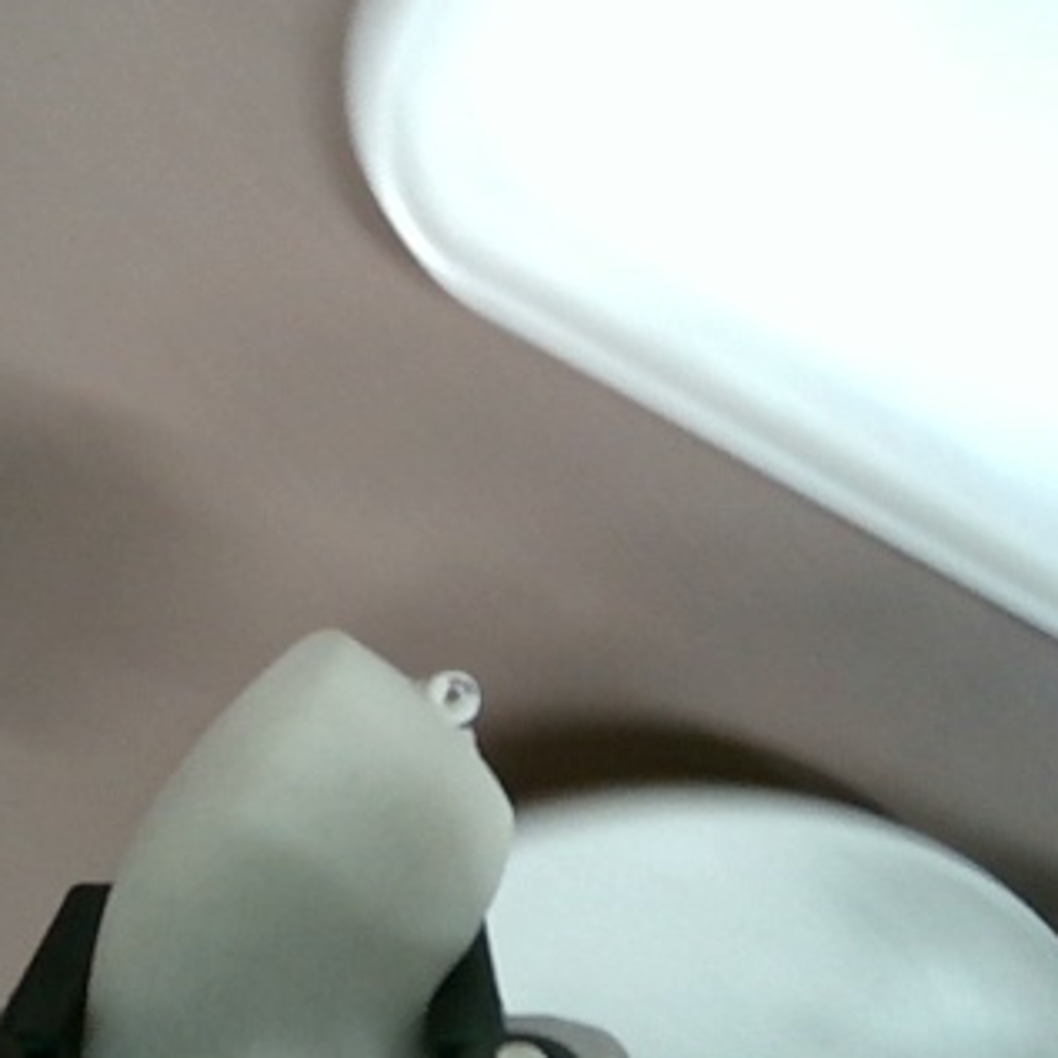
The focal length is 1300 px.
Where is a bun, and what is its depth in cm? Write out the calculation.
Position in the image: (288, 952)
Opposite edges: (133, 850), (428, 998)
Size in pixels = √((428 − 133)² + (998 − 850)²) = 330 px
Actual size ≈ 3.4 cm
Depth = focal length × actual size / size in pixels = 1300 × 3.4 / 330 = 13.4 cm
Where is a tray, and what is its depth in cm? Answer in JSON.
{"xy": [942, 175], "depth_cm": 20.6}
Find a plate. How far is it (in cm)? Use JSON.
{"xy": [872, 1009], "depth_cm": 26.3}
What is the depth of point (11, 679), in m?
0.23
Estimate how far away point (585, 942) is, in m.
0.25
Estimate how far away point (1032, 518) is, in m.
0.22
